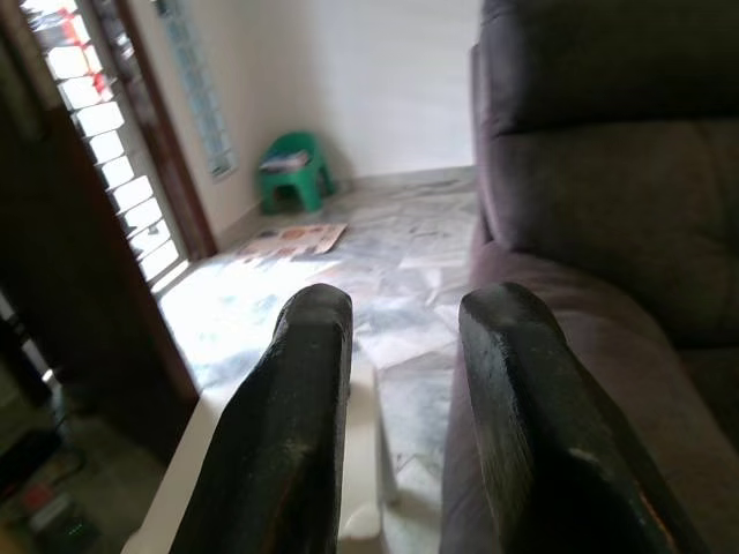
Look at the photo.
In camera coordinates, the point at (47, 111) has a depth of 0.698 metres.
The actual distance between the point at (162, 368) and the point at (520, 249) is close to 0.676 metres.
The point at (430, 462) sits deeper in the scene than the point at (162, 368), by 0.225 metres.
The point at (38, 122) sits 0.709 metres from the camera.
Seen from the camera, the point at (364, 486) lies at a depth of 0.647 metres.
